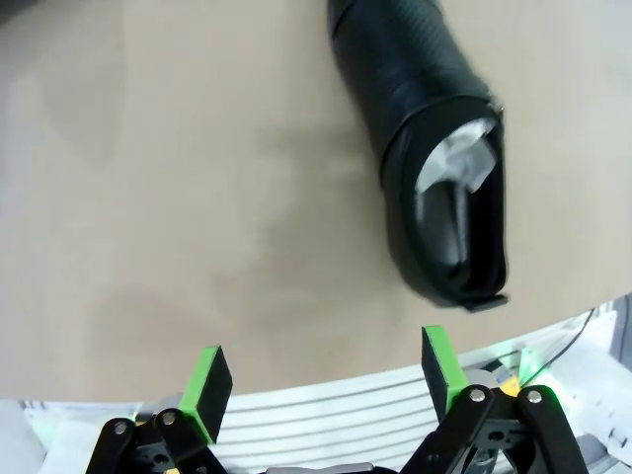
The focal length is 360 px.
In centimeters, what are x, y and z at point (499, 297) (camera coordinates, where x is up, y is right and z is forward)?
(-3.3, 10.8, 19.2)

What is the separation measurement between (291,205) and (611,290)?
1.261 feet

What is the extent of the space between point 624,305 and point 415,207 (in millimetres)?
603

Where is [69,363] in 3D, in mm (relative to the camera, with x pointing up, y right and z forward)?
(-114, -234, 268)

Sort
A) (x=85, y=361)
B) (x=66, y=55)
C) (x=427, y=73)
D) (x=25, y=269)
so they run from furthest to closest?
1. (x=85, y=361)
2. (x=25, y=269)
3. (x=66, y=55)
4. (x=427, y=73)

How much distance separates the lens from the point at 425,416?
488 millimetres

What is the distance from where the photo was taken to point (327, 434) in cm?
47.5

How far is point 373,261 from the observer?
0.277 m

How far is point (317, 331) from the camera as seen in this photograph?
0.285m

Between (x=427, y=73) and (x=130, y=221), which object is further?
(x=130, y=221)

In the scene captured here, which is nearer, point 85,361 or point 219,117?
point 219,117

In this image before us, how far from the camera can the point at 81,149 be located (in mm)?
231

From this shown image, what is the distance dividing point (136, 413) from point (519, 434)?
489 millimetres

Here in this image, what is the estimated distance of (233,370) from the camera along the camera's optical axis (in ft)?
0.938

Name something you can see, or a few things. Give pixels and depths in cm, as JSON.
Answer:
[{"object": "shoe", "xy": [425, 148], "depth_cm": 17.0}]

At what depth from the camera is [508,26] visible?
0.242 metres

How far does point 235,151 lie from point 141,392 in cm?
23.0

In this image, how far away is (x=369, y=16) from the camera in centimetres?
18.7
